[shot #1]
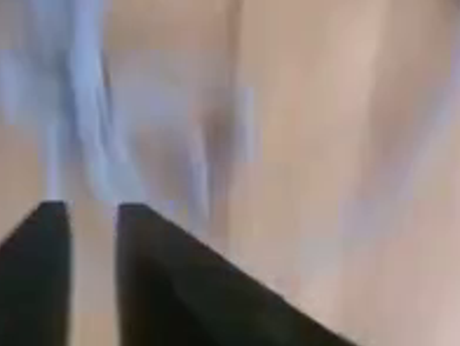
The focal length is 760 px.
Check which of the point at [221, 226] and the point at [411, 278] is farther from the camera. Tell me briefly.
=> The point at [411, 278] is deeper.
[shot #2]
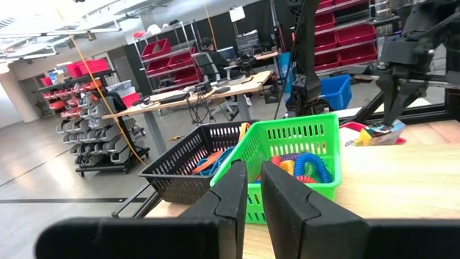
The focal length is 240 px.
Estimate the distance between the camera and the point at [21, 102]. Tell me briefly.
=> Somewhere near 210.4 inches.
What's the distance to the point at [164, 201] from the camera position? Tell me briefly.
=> The camera is 13.1 inches from the point at [164, 201].
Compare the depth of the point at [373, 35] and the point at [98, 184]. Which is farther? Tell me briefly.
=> The point at [373, 35] is the farther one.
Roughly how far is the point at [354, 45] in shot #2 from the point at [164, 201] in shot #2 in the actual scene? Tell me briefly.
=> Roughly 165.0 inches in a straight line.
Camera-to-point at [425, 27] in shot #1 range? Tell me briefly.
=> Roughly 9.5 inches from the viewpoint.
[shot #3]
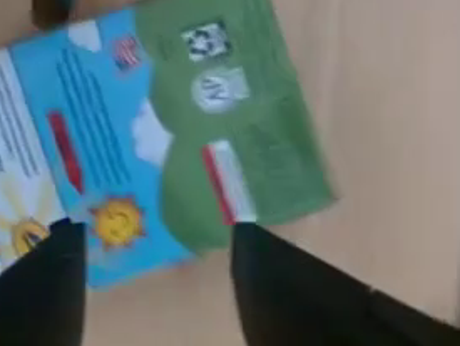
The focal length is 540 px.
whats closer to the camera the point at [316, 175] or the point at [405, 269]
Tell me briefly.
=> That would be the point at [316, 175].
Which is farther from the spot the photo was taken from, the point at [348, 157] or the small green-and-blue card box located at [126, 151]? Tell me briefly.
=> The point at [348, 157] is further.
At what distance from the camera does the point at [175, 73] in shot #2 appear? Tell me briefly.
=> Roughly 189.2 inches.
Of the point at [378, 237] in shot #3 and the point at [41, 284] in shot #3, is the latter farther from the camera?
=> Nope
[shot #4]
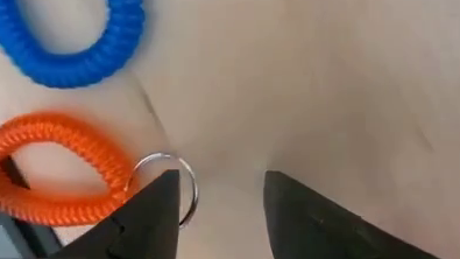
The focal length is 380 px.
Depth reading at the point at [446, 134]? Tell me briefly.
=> Maybe 4.0 inches.
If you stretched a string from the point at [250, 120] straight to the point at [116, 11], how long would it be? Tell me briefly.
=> Approximately 1.9 inches.
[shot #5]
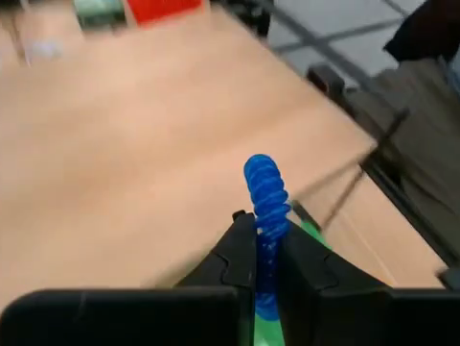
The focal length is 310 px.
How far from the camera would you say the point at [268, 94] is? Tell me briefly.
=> That's 8.5 inches.
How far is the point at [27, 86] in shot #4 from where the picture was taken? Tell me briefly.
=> Roughly 4.5 inches from the viewpoint.
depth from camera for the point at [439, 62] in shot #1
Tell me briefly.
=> That's 9.8 inches.
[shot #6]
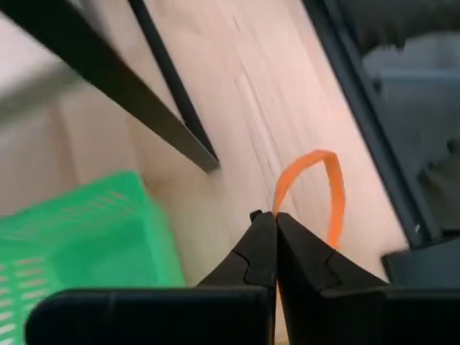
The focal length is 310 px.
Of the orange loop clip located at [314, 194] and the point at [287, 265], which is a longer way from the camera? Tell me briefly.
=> The orange loop clip located at [314, 194] is further.
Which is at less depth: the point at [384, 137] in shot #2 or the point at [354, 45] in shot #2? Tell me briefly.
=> Pretty sure it's the point at [384, 137] in shot #2.
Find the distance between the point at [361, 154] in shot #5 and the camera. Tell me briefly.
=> About 7.4 inches.
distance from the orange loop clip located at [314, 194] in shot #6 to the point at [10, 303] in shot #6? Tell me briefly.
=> Roughly 7.8 inches in a straight line.
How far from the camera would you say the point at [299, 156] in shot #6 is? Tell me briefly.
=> The point at [299, 156] in shot #6 sits about 8.0 inches away.
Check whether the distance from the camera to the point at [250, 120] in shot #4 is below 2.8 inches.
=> Nope
